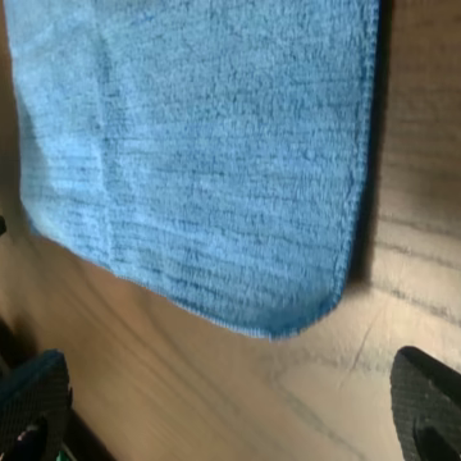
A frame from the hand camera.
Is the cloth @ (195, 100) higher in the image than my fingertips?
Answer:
Yes
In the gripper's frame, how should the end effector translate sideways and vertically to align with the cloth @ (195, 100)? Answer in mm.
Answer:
Left 12 mm and up 48 mm
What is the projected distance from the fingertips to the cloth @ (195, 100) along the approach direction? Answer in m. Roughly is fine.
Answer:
~0.10 m
